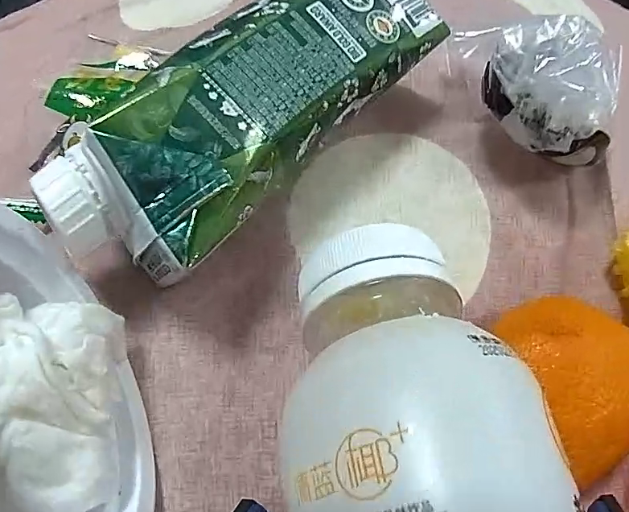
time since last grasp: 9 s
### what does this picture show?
It shows a white bottle, a green carton, an orange, a plastic-wrapped item and part of a white dish on a pink spotted cloth.

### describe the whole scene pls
A white-capped bottle with orange-gold lettering stands in front on a pink cloth with pale round spots, next to an orange. Behind it are a green carton lying on its side and a dark and white item in clear plastic wrap. A white dish holding something soft and white is cut off at the left edge.

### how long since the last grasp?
It has been 9 s since the last grasp.

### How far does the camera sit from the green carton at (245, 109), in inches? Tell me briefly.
4.6in, roughly.

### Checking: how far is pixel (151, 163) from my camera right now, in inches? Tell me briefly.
Roughly 4.2in from the viewpoint.

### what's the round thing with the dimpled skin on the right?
It looks like an orange, partly hidden behind the bottle.

